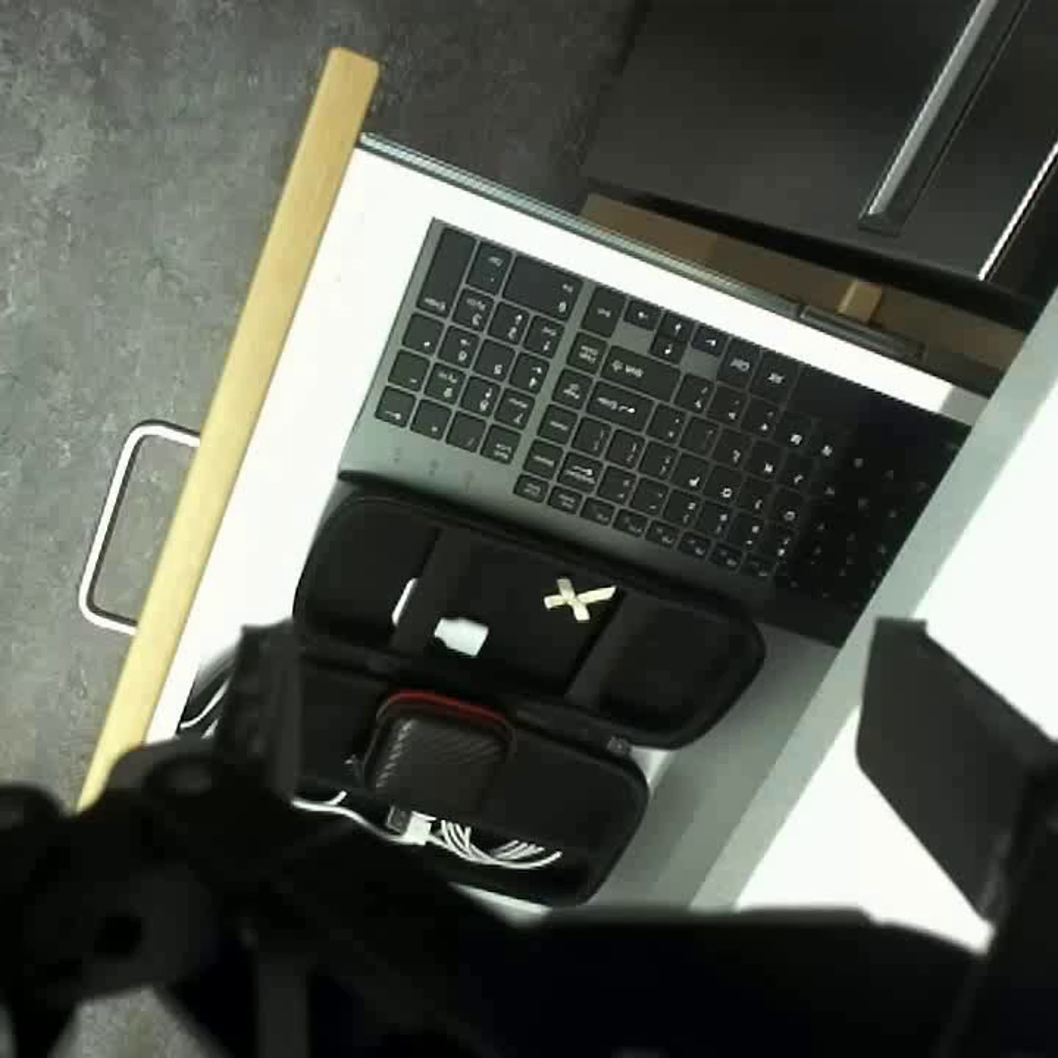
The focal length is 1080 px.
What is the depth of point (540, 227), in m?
0.481
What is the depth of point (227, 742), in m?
0.126
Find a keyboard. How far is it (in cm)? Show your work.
Position in the image: (675, 435)
Edges: (618, 533), (702, 323)
Span in pixels = sqrt((702 - 618)^2 + (533 - 323)^2) = 226 px
Real span: about 11.1 cm
Depth = focal length * real span / span in pixels = 1080 * 11.1 / 226 = 53.0 cm
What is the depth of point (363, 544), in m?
0.542
